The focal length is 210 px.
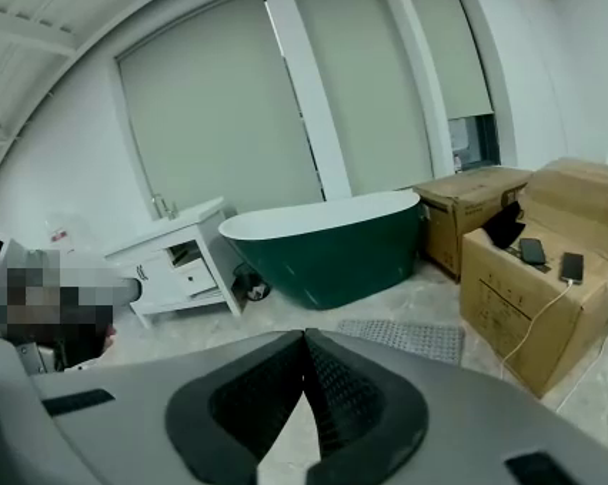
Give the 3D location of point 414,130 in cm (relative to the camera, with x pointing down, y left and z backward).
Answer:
(-92.4, -93.0, -153.3)

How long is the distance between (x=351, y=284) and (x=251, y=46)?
77.15 inches

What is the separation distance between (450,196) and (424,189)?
0.259 m

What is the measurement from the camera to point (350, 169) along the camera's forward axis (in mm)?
1683

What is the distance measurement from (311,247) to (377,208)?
2.268 feet

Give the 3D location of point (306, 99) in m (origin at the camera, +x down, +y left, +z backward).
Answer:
(-1.048, -0.015, -1.373)

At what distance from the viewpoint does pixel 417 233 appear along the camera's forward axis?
3.967ft

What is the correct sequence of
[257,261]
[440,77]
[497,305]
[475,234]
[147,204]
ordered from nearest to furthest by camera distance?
[497,305], [475,234], [257,261], [440,77], [147,204]

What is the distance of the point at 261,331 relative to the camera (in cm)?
130.6

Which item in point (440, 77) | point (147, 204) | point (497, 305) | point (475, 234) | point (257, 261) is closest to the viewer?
point (497, 305)

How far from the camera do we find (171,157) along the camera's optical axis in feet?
5.437

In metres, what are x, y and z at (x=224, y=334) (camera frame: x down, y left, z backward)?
(0.632, 0.535, -1.373)

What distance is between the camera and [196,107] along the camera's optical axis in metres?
1.496

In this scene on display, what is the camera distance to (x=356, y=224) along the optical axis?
105.8 centimetres

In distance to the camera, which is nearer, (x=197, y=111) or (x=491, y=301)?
(x=491, y=301)

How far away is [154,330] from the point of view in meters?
1.591

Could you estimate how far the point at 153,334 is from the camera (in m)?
1.538

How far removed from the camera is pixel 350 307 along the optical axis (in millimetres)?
1278

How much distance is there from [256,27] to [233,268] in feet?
6.521

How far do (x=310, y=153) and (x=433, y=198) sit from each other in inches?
39.86

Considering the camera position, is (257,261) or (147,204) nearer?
(257,261)

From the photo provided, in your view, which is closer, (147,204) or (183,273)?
(183,273)

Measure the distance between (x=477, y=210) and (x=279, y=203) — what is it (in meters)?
1.437
